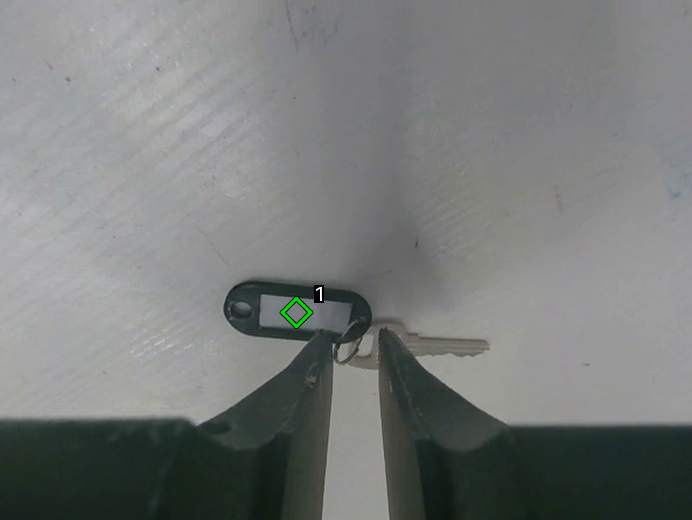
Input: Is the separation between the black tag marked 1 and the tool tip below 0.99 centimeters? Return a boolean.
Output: false
